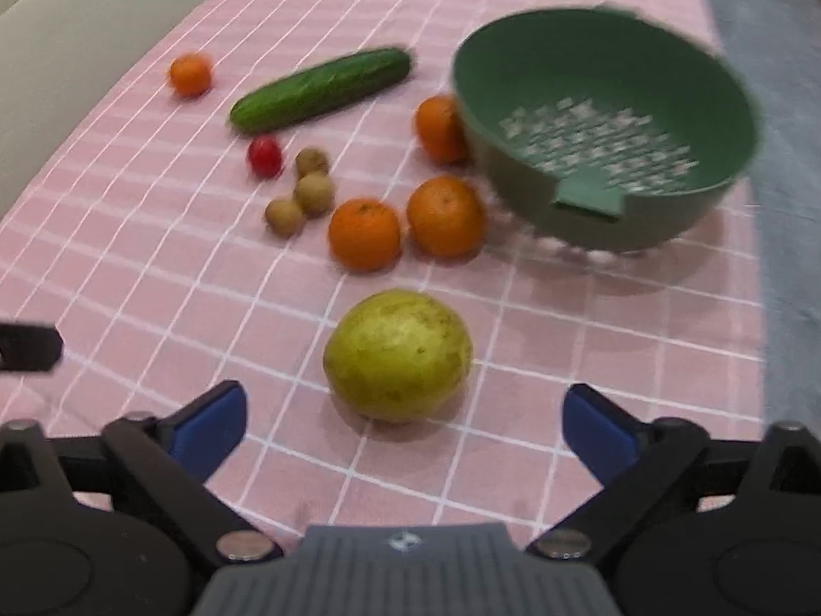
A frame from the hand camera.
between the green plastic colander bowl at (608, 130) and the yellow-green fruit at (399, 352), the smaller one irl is the yellow-green fruit.
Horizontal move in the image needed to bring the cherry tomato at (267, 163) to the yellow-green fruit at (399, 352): right.
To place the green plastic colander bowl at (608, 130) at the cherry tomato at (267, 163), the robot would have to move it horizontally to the left in the image.
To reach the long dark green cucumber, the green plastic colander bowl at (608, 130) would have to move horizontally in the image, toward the left.
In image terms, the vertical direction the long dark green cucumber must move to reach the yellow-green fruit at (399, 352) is down.
